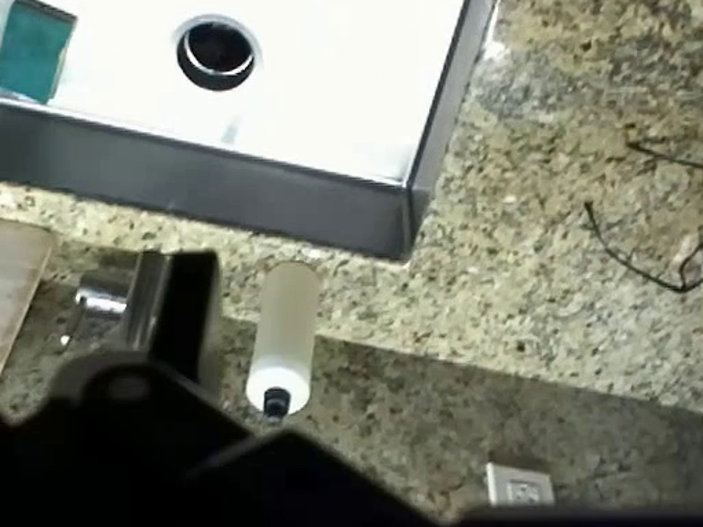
Q: Out of point x=362, y=154 and point x=442, y=160, which is closer in? Tell me briefly.
A: Going with point x=442, y=160.
Q: What's the as-the-crow-flies distance from point x=442, y=160 to point x=438, y=21? Tell me briefly.
A: 0.161 meters or so.
Q: Work out how far point x=310, y=136 is from the camera's viewpoint. Tell me briefly.
A: About 1.208 meters from the camera.
Q: How much is the distance from point x=410, y=213 to point x=310, y=136? Answer in a sentence.
A: They're about 0.159 meters apart.
Q: Quick one: depth of point x=515, y=281? Answer in a sentence.
A: Its depth is about 1.126 meters.
Q: Judging from the image, how far is point x=362, y=154 from point x=515, y=281? Answer in a sentence.
A: I get 0.241 meters.
